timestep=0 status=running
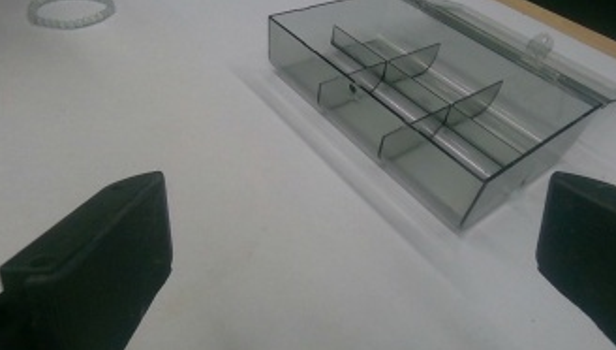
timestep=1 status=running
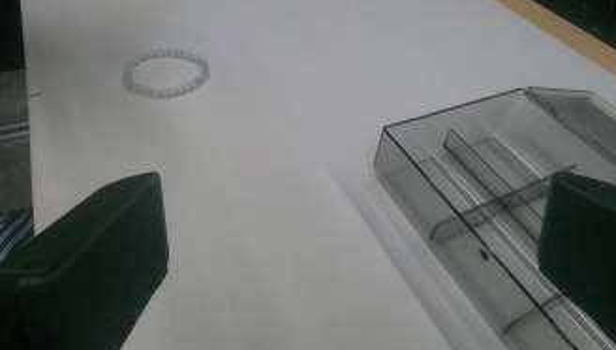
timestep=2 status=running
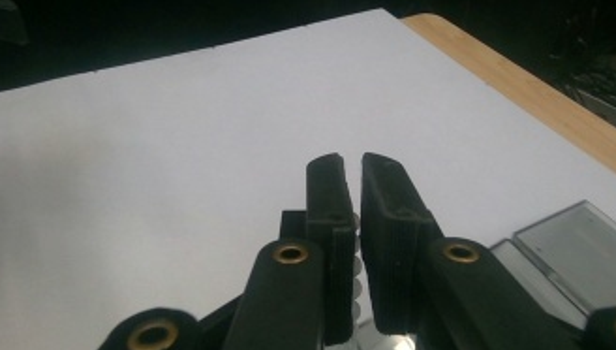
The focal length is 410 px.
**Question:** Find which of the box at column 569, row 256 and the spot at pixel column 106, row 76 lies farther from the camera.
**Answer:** The spot at pixel column 106, row 76.

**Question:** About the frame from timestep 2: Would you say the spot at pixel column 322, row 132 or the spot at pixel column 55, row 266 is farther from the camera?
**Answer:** The spot at pixel column 322, row 132.

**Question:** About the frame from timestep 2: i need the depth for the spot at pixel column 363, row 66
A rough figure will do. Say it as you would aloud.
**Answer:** Nineteen inches.

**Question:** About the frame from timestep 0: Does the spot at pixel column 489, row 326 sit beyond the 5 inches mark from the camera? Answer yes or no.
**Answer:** Yes.

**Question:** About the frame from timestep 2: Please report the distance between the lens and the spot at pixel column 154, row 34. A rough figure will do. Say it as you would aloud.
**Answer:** Thirty-six inches.

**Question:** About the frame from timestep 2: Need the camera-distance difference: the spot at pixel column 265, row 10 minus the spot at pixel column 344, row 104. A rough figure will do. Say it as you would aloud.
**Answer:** Twenty-three inches.

